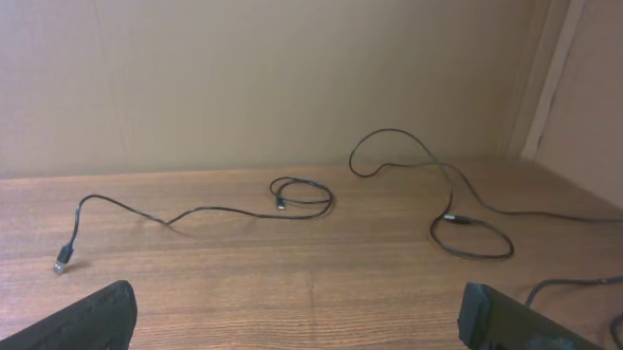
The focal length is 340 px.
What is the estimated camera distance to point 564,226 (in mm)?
476

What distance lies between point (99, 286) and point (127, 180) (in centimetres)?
26.4

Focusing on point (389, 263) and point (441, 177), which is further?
point (441, 177)

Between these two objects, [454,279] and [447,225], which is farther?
[447,225]

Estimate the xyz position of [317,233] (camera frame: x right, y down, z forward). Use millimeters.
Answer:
(8, 76, 450)

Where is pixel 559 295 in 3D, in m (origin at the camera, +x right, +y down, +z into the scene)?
(0.255, 0.124, 0.357)

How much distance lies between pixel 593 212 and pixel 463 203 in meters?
0.19

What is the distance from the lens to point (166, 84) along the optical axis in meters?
0.56

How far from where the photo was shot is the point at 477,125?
0.67m

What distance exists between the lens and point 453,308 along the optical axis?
33.9 centimetres

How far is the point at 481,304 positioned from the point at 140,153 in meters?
0.63

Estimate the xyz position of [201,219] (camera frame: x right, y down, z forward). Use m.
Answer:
(-0.153, 0.062, 0.473)

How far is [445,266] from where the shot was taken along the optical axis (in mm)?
394

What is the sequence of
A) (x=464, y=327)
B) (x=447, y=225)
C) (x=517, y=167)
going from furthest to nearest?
1. (x=517, y=167)
2. (x=447, y=225)
3. (x=464, y=327)

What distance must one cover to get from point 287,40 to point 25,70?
0.41 meters

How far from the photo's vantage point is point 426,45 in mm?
593

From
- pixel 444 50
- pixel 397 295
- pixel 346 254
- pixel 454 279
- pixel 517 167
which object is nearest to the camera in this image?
pixel 397 295

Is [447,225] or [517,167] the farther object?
[517,167]

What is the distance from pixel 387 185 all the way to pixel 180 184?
347mm

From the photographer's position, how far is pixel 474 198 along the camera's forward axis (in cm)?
54.2

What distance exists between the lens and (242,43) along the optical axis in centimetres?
54.9

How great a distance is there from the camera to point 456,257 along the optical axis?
1.346 ft

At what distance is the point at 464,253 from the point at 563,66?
443 millimetres
